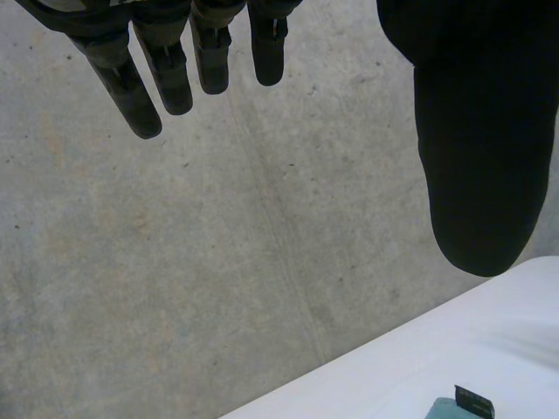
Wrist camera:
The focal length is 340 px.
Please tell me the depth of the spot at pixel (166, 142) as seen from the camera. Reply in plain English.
The range from the camera to the spot at pixel (166, 142) is 67.2 centimeters.
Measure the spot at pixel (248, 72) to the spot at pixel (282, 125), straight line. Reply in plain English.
The spot at pixel (248, 72) and the spot at pixel (282, 125) are 13.2 centimeters apart.
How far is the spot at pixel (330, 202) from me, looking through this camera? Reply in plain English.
Seen from the camera, the spot at pixel (330, 202) lies at a depth of 76.0 centimeters.
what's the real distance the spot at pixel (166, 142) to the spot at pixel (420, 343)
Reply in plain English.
In the real scene, the spot at pixel (166, 142) and the spot at pixel (420, 343) are separated by 64.4 centimeters, point to point.
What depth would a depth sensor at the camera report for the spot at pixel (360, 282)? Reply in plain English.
Along the camera's viewing axis, the spot at pixel (360, 282) is 76.8 centimeters out.
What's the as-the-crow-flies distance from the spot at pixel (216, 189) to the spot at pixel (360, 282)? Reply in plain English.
The distance from the spot at pixel (216, 189) to the spot at pixel (360, 282) is 37.6 centimeters.
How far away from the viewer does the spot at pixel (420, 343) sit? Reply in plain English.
In this image, the depth of the spot at pixel (420, 343) is roughly 68.2 centimeters.
